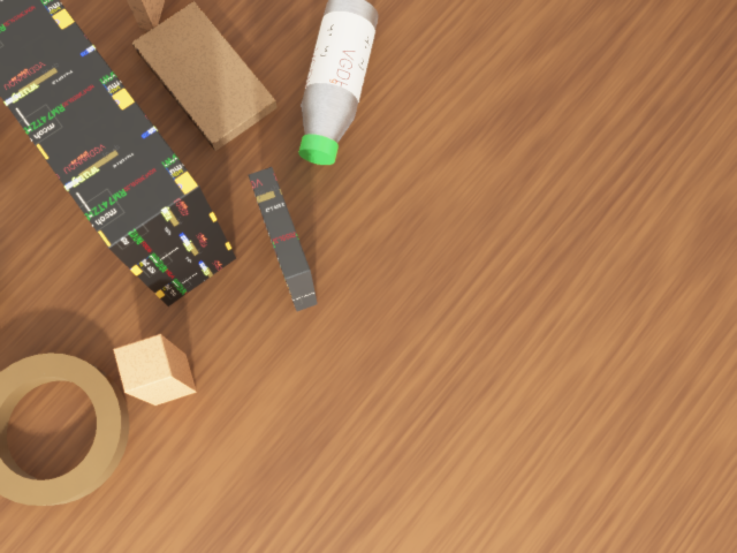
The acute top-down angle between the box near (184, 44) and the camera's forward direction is 41°.
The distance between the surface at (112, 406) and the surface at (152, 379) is 81 mm.
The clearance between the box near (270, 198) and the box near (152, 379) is 93 mm.
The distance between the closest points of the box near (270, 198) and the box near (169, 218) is 31 mm.
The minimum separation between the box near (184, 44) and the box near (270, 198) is 75 mm.
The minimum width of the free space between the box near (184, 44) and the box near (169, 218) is 37 mm.
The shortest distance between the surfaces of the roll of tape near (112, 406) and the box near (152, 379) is 21 mm.
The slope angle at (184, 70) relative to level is 0°.
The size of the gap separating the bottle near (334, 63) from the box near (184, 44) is 24 mm.
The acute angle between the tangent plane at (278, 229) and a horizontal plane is 0°.
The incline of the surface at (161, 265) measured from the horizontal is 90°.
